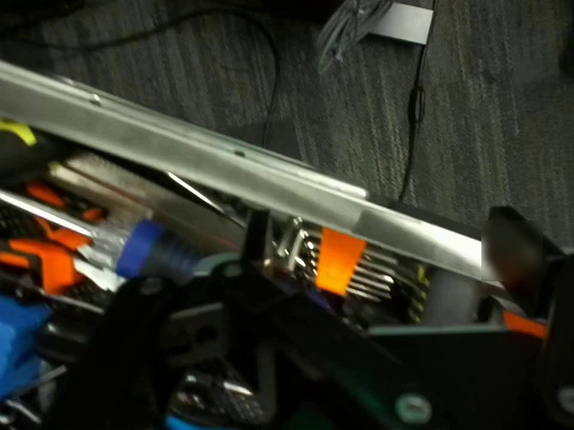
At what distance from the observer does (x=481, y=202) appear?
1169mm

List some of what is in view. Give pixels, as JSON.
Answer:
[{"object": "flat orange clip", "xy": [341, 260]}]

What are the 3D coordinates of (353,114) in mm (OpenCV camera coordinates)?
(174, -262, 1132)

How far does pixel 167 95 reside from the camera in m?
1.146

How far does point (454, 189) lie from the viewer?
1.169 meters

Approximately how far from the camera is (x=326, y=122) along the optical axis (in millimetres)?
1136

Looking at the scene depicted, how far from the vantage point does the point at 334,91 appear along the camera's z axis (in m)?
1.126

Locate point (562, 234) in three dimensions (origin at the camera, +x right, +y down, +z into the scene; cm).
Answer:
(76.6, 5.4, 116.8)

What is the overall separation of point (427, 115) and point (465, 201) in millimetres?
257

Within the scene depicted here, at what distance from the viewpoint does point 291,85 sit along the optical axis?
3.701ft

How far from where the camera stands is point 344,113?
1.133 m

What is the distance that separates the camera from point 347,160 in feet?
3.772
